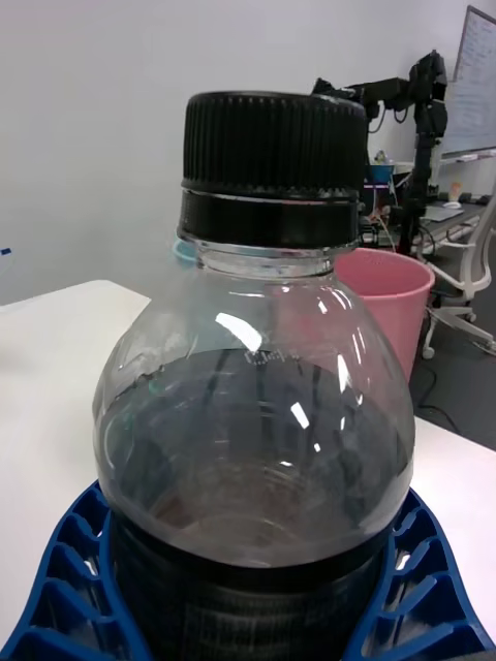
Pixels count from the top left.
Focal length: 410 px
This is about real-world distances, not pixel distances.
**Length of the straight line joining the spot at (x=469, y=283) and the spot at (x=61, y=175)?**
about 2.00 meters

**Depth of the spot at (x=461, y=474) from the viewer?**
about 0.46 meters

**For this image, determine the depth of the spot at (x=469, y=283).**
about 2.14 meters

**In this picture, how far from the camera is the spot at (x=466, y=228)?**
about 2.54 meters

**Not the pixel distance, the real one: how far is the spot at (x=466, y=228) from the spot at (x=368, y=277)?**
about 2.48 meters

